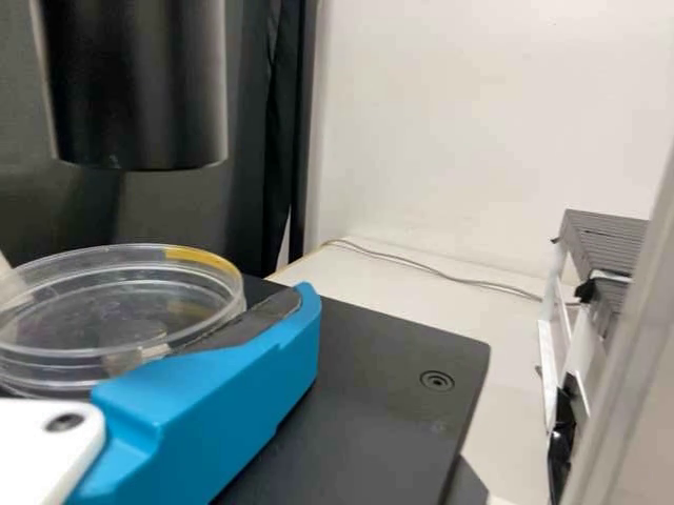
The spot at pixel x=601, y=205 appears at a camera distance of 0.64 metres.
